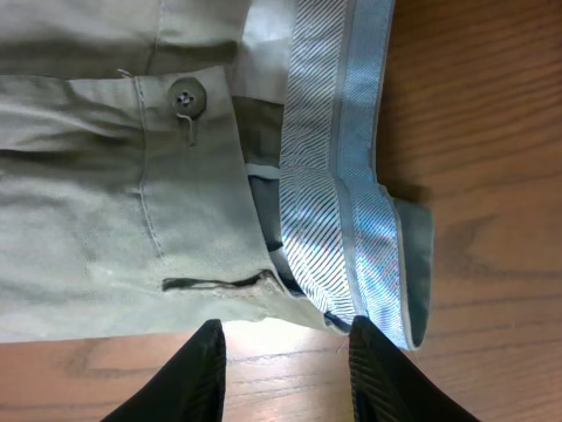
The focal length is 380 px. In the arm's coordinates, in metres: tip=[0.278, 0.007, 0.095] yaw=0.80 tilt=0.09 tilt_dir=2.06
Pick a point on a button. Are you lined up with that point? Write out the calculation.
Button: at (187, 95)
Going straight down, the gripper lands at: (280, 236)
Offset right in the picture ≈ -0.041 m
Offset up in the picture ≈ 0.055 m
Picture right, in the arm's axes = (cos(yaw), sin(yaw)) = (cos(0.80), sin(0.80)) = (0.697, 0.717)
Picture up, in the arm's axes = (-sin(yaw), cos(yaw)) = (-0.717, 0.697)
Move = offset right × picture right + offset up × picture up = -0.041 × (0.697, 0.717) + 0.055 × (-0.717, 0.697) = (-0.068, 0.009) m
Goal = tip + move = (0.278, 0.007) + (-0.068, 0.009) = (0.210, 0.016) m
Distance to move = √((-0.068)² + 0.009²) = 0.069 m
Lined up (within 0.02 m)? 0.069 ≥ 0.02, so no
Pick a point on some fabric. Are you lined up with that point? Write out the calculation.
Fabric: at (120, 218)
Going straight down, the gripper lands at: (280, 236)
Offset right in the picture ≈ -0.076 m
Offset up in the picture ≈ -0.001 m
Picture right, in the arm's axes = (cos(yaw), sin(yaw)) = (cos(0.80), sin(0.80)) = (0.697, 0.717)
Picture up, in the arm's axes = (-sin(yaw), cos(yaw)) = (-0.717, 0.697)
Move = offset right × picture right + offset up × picture up = -0.076 × (0.697, 0.717) + (-0.001) × (-0.717, 0.697) = (-0.052, -0.055) m
Goal = tip + move = (0.278, 0.007) + (-0.052, -0.055) = (0.226, -0.048) m
Distance to move = √((-0.052)² + (-0.055)²) = 0.076 m
Lined up (within 0.02 m)? 0.076 ≥ 0.02, so no
